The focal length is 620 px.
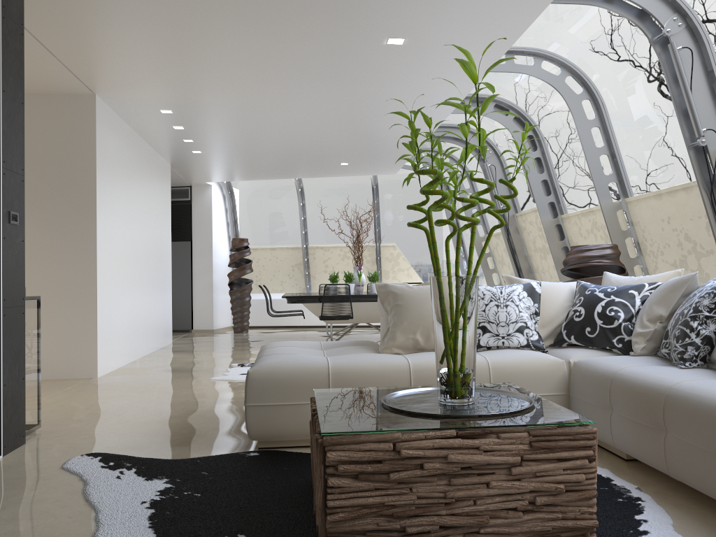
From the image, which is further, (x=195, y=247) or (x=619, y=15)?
(x=195, y=247)

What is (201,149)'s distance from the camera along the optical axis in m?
9.06

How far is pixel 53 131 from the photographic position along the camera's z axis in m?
6.32

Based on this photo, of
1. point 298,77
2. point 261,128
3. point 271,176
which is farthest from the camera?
point 271,176

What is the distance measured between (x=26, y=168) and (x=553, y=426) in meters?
5.97

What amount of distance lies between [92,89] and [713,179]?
5688 millimetres

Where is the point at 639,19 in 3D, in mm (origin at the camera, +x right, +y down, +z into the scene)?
(2173, -1924, 4787)

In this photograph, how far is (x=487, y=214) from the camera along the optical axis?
10.8 m

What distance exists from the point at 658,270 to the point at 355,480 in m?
5.09

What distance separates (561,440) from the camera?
84.1 inches

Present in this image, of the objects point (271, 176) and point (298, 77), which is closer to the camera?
point (298, 77)

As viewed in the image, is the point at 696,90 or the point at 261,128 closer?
the point at 696,90

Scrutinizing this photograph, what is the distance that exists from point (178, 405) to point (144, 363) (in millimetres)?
2844

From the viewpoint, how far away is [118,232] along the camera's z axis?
7110mm

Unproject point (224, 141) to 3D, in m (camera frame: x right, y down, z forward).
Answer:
(-1.85, -1.75, 8.55)

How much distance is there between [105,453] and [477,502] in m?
2.22

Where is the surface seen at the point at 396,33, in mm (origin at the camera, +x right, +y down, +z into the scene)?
(308, -1870, 4929)

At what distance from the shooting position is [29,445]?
11.9 feet

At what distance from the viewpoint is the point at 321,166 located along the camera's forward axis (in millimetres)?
10498

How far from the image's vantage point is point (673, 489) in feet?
8.86

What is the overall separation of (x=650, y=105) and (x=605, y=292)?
2585 millimetres

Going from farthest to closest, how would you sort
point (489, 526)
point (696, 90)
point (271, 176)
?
point (271, 176), point (696, 90), point (489, 526)

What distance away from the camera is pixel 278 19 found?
464cm
